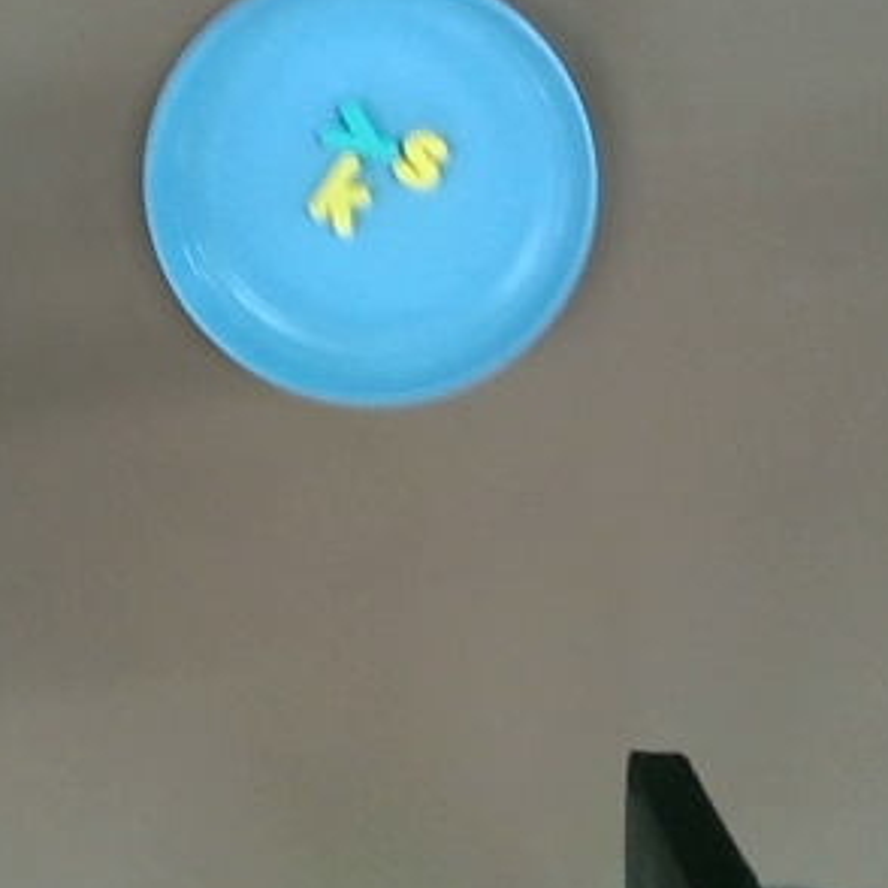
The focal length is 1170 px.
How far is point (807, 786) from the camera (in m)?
0.654
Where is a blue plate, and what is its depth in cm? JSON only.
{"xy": [261, 282], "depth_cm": 54.4}
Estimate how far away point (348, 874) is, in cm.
68.0
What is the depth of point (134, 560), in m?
0.608
